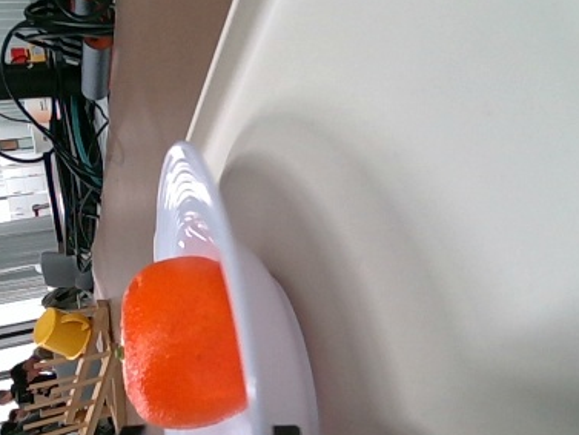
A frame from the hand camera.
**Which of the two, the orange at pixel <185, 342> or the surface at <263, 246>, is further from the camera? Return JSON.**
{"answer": "surface at <263, 246>"}

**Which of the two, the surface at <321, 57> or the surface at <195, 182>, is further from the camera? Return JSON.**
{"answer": "surface at <195, 182>"}

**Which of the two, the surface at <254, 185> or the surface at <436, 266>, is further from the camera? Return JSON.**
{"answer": "surface at <254, 185>"}

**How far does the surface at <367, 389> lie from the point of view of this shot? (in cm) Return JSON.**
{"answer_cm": 19.1}

